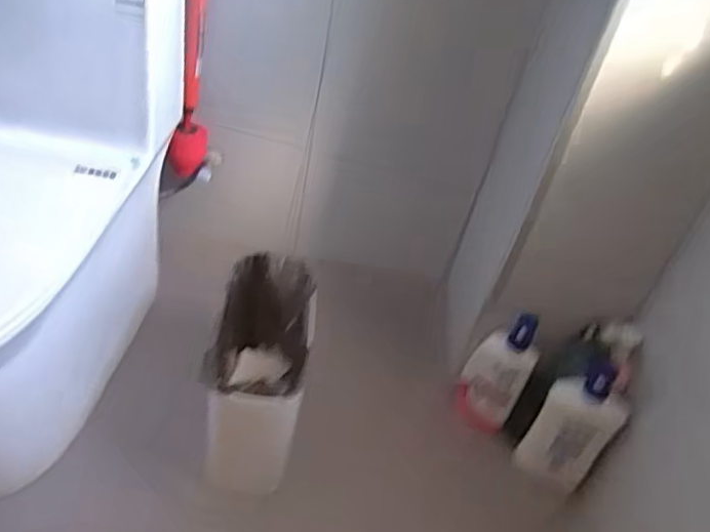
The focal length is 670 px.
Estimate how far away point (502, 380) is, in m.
1.131
